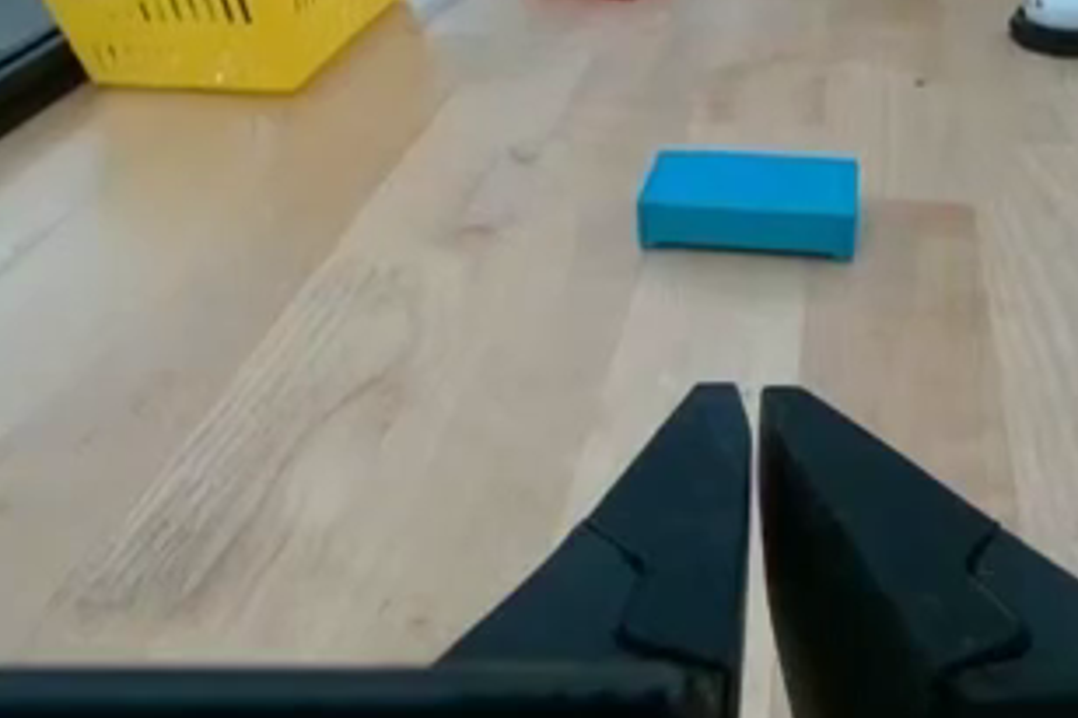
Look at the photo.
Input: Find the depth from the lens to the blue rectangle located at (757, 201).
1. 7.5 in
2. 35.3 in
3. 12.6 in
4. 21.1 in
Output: 3
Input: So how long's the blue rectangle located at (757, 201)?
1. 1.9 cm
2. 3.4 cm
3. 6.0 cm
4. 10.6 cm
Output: 3
